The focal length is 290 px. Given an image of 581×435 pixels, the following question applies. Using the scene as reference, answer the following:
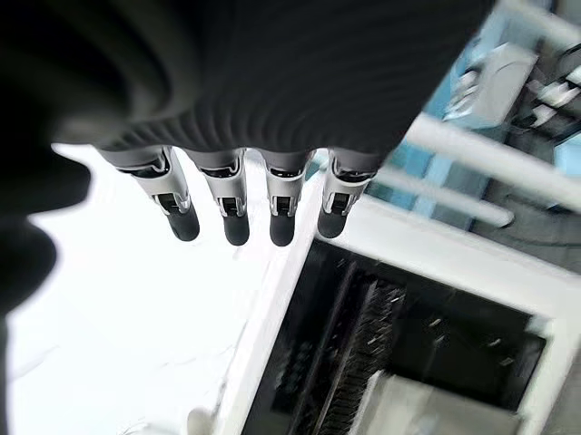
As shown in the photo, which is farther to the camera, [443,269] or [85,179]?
[443,269]

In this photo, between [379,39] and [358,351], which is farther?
[358,351]

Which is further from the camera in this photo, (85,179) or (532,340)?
(532,340)

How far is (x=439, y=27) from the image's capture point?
50 millimetres

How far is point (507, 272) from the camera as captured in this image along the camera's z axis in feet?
2.197

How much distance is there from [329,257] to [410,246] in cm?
18.8

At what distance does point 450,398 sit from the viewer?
0.437 meters

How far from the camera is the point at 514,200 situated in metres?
0.934

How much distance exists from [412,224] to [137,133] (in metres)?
0.666

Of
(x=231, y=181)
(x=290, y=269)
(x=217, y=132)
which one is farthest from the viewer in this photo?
(x=290, y=269)

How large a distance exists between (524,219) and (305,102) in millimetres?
1107

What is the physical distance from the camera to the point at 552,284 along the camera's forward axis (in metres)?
0.681

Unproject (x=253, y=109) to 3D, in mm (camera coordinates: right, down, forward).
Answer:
(-5, -28, 66)

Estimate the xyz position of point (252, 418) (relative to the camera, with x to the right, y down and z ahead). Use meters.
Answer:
(-0.053, 0.423, 0.656)

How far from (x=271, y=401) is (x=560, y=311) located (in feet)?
2.393

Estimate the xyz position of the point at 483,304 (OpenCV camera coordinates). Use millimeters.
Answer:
(479, 166, 665)

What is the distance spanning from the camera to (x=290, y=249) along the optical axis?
593mm

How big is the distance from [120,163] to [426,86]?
8.9 centimetres

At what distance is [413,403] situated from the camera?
430 millimetres

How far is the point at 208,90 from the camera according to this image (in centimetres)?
6.0

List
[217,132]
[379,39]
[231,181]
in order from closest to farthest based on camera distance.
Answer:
1. [379,39]
2. [217,132]
3. [231,181]

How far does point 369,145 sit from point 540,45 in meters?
1.491

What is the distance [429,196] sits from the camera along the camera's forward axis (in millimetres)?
990
